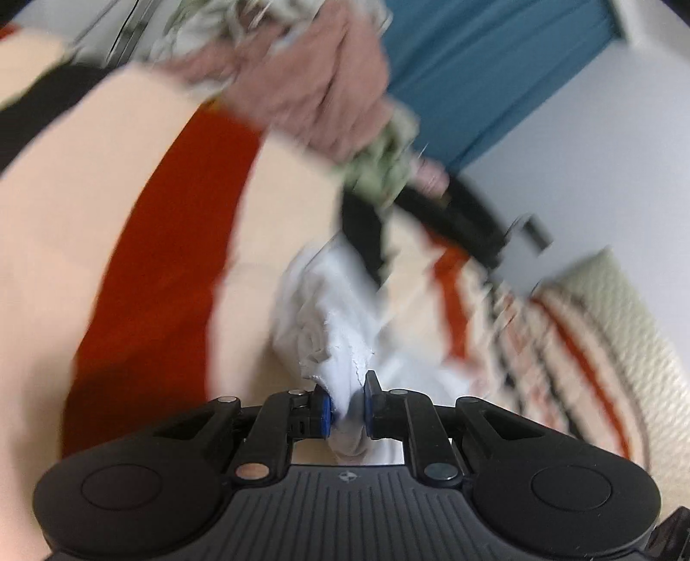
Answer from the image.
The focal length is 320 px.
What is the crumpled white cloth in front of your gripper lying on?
the striped bedding
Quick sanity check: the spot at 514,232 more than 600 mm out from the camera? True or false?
True.
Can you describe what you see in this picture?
My black gripper is at a crumpled white cloth on cream bedding with red and black stripes, with a blurry pile of fabrics and a blue panel in the background.
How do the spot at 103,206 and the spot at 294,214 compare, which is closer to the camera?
The spot at 103,206 is nearer the lens.
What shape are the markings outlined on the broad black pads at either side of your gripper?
They are round, roughly oval outlines.
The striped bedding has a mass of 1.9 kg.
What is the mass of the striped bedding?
The striped bedding has a mass of 1.9 kg.
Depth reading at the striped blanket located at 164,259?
The depth is 198 mm.
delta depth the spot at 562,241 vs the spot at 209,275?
Around 966 mm deeper.
